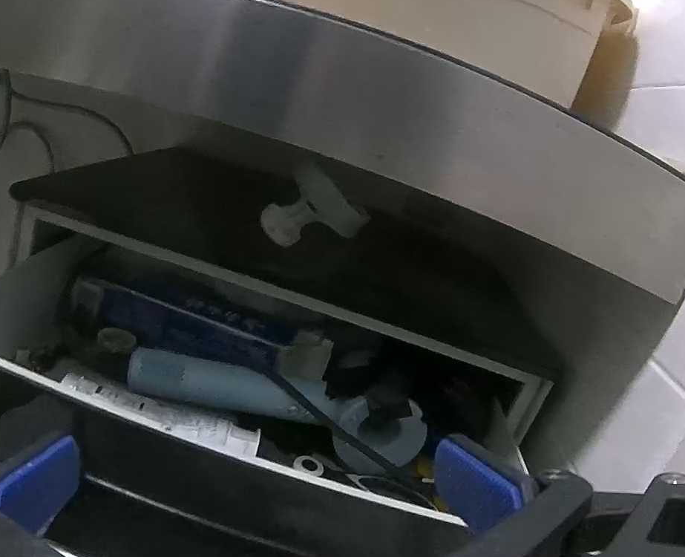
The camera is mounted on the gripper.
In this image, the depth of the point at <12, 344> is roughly 15.3 in.
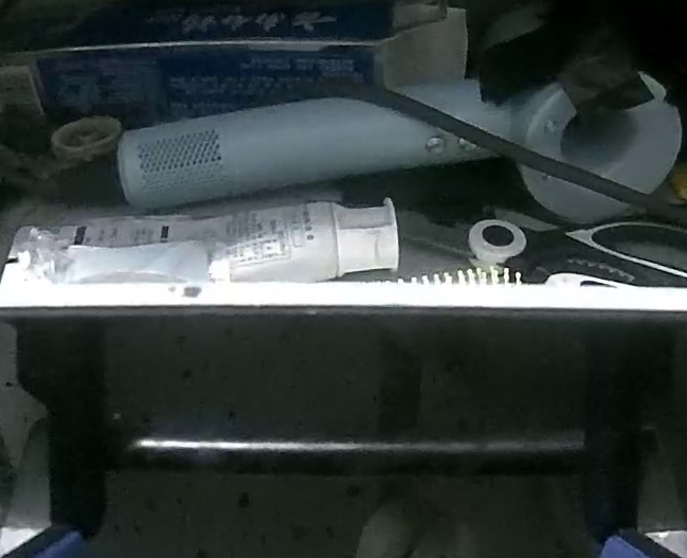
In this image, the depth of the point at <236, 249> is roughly 12.6 in.
